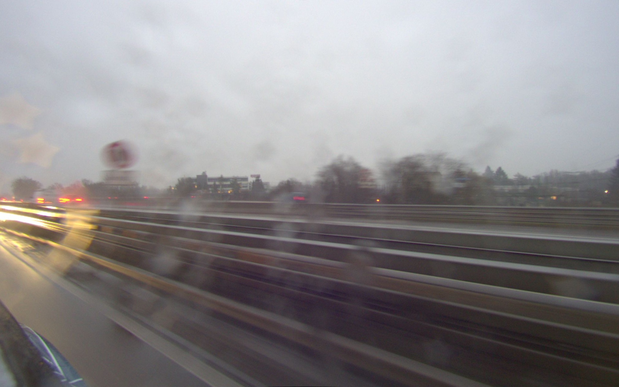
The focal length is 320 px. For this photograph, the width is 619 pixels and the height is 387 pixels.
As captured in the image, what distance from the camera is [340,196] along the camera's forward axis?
1858 inches

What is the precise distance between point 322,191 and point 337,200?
2.43 m

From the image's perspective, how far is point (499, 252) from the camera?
369cm

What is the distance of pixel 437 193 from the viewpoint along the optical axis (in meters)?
39.0

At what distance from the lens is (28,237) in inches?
467

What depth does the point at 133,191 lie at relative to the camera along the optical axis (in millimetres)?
8850

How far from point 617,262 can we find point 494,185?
56955mm

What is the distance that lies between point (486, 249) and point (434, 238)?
573 mm

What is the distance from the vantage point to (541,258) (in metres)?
3.41

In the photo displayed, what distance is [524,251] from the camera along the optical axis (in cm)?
334

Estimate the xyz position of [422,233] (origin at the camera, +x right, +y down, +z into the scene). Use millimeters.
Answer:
(1409, 476, 3831)

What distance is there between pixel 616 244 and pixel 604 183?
1622 centimetres

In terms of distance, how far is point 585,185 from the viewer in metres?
15.0

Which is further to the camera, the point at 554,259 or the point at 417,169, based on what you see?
the point at 417,169

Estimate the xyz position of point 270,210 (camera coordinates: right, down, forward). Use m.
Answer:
(-2.54, 1.31, 23.92)

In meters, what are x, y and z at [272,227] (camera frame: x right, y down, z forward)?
(-0.56, 0.59, 5.54)

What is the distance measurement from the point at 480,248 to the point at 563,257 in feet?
2.45

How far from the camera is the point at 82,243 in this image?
909 centimetres

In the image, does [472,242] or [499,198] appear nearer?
[472,242]

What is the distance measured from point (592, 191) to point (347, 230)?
16.2 metres

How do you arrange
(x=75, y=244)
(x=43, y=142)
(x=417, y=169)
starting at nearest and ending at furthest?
(x=43, y=142)
(x=75, y=244)
(x=417, y=169)

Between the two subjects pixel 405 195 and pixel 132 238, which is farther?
pixel 405 195

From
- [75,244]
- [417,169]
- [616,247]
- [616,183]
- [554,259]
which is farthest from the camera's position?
[417,169]
